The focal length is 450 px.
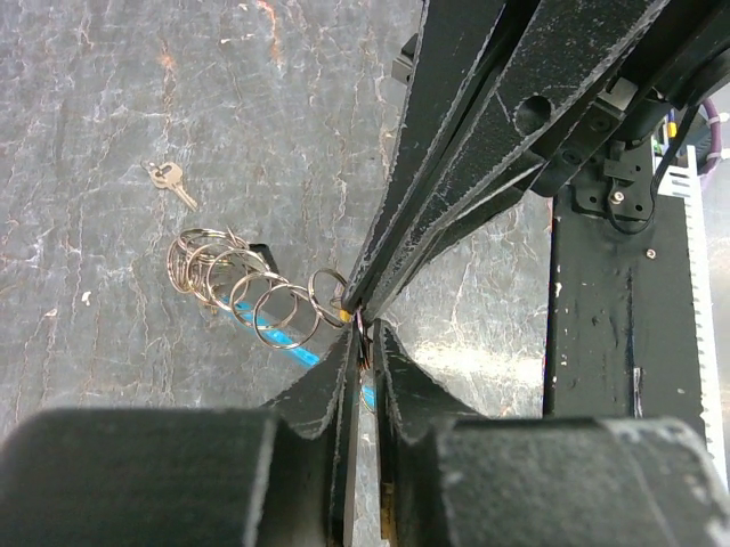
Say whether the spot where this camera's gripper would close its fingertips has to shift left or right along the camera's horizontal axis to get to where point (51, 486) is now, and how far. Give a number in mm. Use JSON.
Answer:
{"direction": "left", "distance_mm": 20}

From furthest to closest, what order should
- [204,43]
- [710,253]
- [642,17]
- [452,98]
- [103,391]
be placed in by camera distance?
[204,43], [710,253], [103,391], [452,98], [642,17]

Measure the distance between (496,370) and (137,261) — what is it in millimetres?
287

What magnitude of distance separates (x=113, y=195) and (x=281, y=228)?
0.140m

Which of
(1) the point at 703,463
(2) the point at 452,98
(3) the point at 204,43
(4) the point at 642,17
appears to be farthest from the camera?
(3) the point at 204,43

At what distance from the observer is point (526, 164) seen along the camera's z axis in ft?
0.467

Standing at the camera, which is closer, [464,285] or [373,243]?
[373,243]

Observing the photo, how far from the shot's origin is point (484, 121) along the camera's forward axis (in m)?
0.110

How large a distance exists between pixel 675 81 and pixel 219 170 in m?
0.346

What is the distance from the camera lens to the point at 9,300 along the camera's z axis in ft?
1.077

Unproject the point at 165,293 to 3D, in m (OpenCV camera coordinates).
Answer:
(-0.156, 0.014, 0.337)

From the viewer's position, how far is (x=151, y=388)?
1.029 feet

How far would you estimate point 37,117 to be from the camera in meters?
0.382

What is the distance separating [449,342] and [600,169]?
205 mm

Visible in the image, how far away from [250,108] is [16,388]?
0.281 m

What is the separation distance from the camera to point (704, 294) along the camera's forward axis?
0.361 metres

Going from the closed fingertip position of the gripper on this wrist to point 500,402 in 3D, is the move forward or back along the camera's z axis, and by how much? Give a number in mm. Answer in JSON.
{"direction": "forward", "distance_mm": 176}

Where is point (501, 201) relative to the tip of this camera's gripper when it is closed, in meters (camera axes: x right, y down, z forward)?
(0.049, -0.046, 0.015)

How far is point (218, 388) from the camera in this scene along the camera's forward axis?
0.317 metres

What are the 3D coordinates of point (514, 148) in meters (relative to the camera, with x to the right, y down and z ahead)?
(0.035, -0.031, 0.110)

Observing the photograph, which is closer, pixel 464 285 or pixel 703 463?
pixel 703 463

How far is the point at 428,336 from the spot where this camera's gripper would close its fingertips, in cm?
19.6

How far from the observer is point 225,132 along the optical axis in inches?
15.28

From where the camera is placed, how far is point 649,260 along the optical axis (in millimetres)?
366

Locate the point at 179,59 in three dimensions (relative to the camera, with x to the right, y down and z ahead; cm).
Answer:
(-17.9, -20.0, 41.2)

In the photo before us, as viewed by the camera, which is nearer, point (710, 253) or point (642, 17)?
point (642, 17)

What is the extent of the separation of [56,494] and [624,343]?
1.258 feet
